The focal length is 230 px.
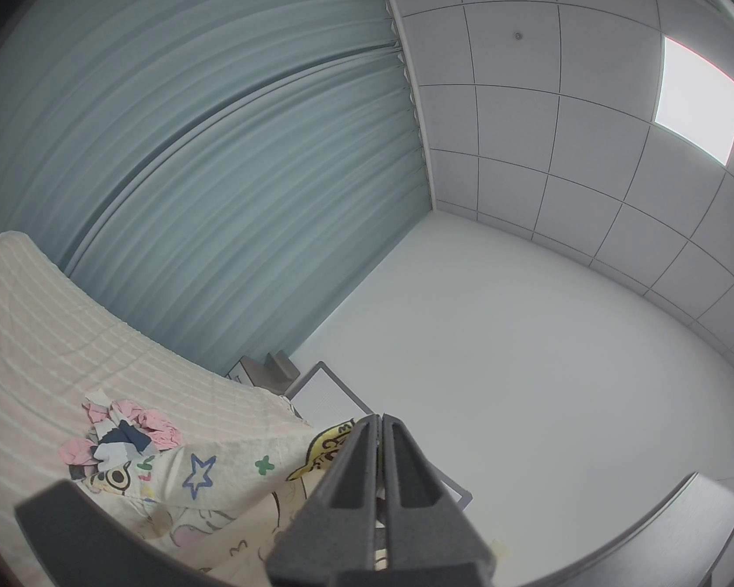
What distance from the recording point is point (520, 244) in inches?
74.54

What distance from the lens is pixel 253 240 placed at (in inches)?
52.73

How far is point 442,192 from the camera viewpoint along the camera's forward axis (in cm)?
230.3

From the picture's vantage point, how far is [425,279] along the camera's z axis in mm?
2006

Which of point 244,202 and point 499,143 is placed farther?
point 499,143

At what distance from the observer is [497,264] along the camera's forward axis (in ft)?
6.089

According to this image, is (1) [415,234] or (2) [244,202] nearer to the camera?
(2) [244,202]

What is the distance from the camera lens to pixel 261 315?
1.617 meters

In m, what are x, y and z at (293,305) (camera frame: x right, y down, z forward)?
(-0.596, 0.097, 1.801)

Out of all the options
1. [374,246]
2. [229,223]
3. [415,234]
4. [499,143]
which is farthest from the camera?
[415,234]

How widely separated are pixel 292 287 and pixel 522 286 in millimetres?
1862

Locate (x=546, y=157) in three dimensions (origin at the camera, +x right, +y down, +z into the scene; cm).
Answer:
(130.4, -101.9, 123.3)

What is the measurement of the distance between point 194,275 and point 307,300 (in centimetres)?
90.5

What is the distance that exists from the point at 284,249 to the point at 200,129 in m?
0.902

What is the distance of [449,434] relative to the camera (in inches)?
48.11

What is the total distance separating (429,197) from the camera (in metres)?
2.438

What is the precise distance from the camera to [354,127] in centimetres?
142.6

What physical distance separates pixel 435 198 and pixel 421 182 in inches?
12.56

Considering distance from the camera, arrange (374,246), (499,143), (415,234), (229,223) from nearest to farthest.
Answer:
(229,223) → (499,143) → (374,246) → (415,234)

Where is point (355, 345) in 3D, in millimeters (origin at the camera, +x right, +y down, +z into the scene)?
(-98, 429, 1848)

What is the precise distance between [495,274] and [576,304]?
0.735 metres

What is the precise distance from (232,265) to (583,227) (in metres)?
2.621

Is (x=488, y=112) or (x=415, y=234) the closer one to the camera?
(x=488, y=112)
